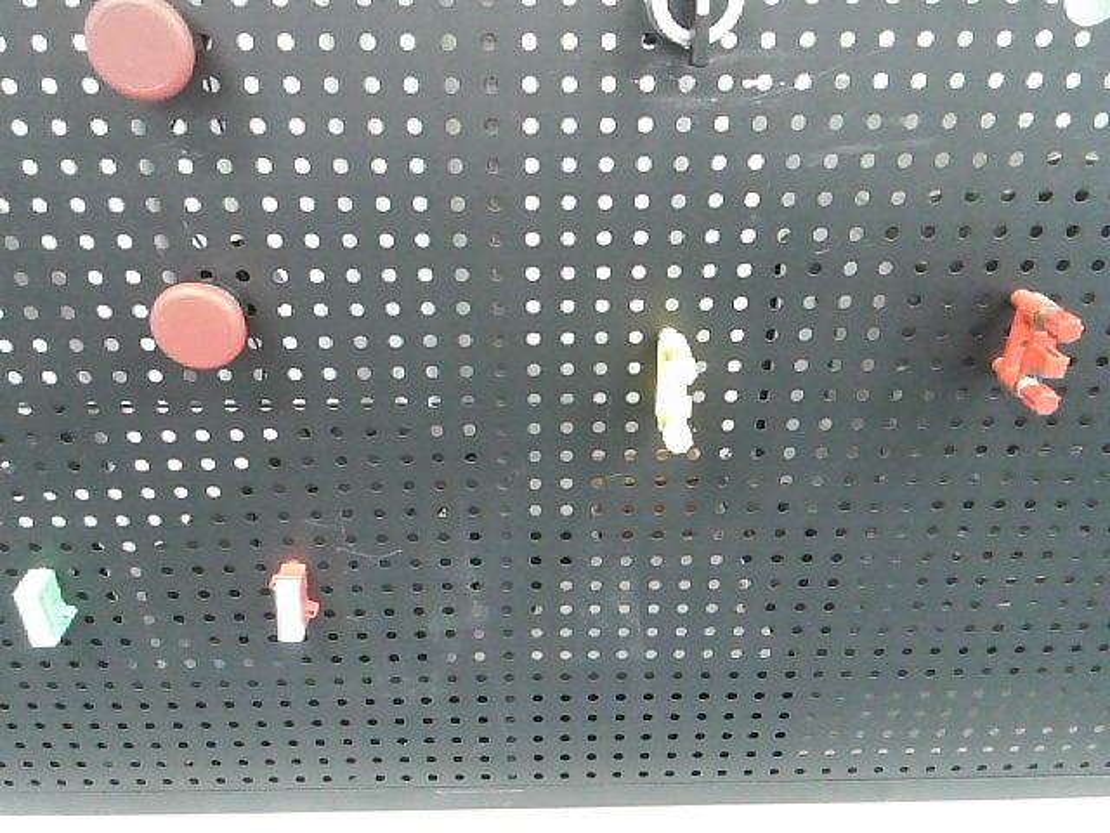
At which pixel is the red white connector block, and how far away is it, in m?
(295, 606), 0.437 m
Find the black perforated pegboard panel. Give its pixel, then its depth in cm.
(399, 398), 40.4 cm
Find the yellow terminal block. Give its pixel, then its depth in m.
(673, 403), 0.367 m
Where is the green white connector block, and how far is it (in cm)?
(45, 611), 43.2 cm
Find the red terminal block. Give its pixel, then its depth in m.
(1034, 354), 0.372 m
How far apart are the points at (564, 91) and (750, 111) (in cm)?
7.7
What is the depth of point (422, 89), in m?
0.344
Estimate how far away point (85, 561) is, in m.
0.441
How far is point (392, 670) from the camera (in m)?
0.479
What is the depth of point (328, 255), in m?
0.371
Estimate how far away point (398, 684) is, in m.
0.483
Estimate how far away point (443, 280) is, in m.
0.380
